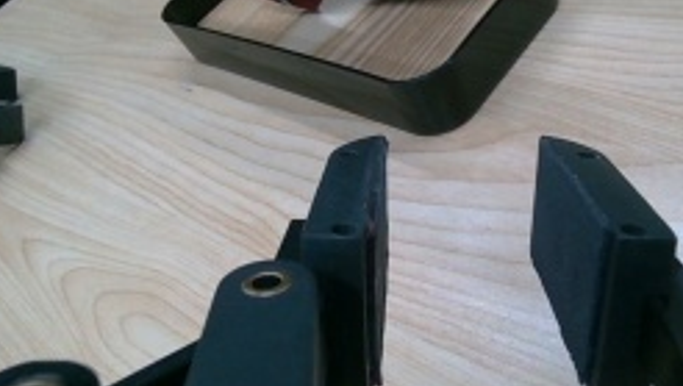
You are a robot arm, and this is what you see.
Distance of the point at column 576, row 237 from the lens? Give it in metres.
It's about 0.082 metres away.
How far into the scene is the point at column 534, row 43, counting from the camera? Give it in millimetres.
Close to 238 millimetres.
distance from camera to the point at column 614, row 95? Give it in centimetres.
Somewhere near 20.4 centimetres.
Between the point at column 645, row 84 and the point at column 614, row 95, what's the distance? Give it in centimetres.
About 1.1 centimetres.
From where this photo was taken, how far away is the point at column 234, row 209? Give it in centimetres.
25.7 centimetres, roughly.
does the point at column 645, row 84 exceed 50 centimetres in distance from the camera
Nope.
